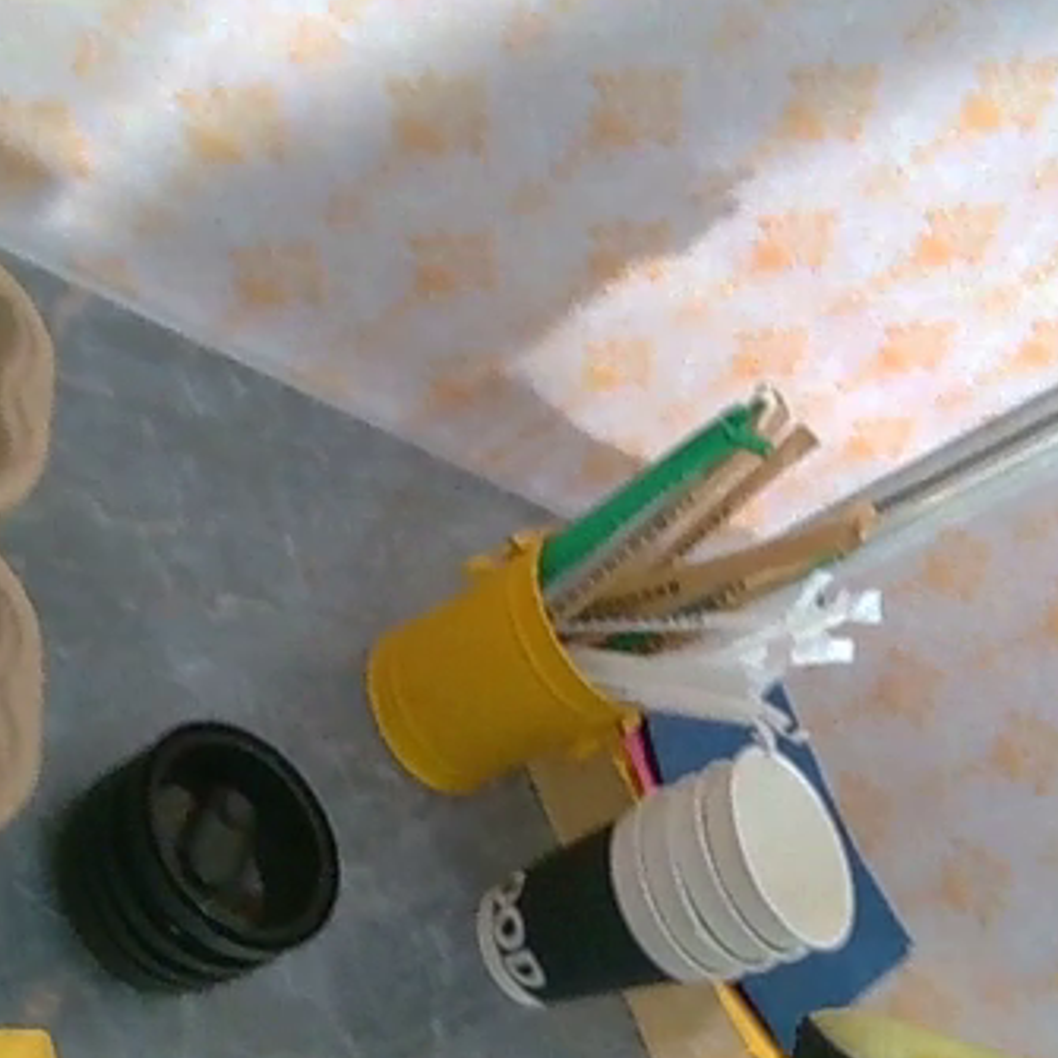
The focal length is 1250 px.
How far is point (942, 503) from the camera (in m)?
0.884
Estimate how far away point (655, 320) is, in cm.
72.7
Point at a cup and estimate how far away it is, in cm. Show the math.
Pixel: (769, 825)
Edge pixels: (738, 754), (815, 948)
Span in pixels = √((815 − 738)² + (948 − 754)²) = 209 px
True span ≈ 8.3 cm
Depth = focal length × true span ÷ span in pixels = 1250 × 8.3 ÷ 209 = 49.6 cm
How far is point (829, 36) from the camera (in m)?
0.568
